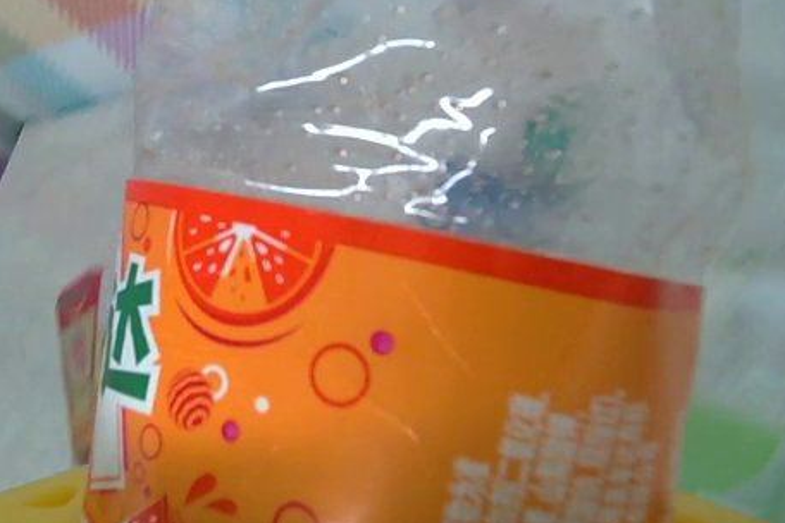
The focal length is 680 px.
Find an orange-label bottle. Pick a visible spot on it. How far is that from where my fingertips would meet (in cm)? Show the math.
Where the fingertips would meet: pixel (304, 487), depth ≈ 9.3 cm
Orange-label bottle: pixel (376, 432), depth ≈ 5.2 cm
Forward = object depth − fingertip depth = 5.2 − 9.3 = -4.1 cm
Right of the fingertips ≈ 0.5 cm
Down from the fingertips ≈ -2.0 cm
Straight-line distance = √(forward² + right² + down²) = √((-4.1)² + 0.5² + (-2.0)²) = 4.6 cm
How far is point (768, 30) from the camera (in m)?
0.367
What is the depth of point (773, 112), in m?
0.346
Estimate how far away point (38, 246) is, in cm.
69.2
